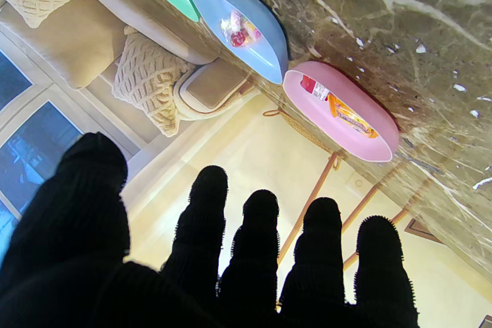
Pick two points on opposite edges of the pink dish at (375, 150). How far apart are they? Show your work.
Actual size ≈ 12.4 cm
Opposite edges: (294, 67), (393, 155)
Size in the image = √((393 - 294)² + (155 - 67)²) = 132 px
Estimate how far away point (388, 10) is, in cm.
14.4
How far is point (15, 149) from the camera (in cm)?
58.2
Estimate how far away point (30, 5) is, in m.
0.694
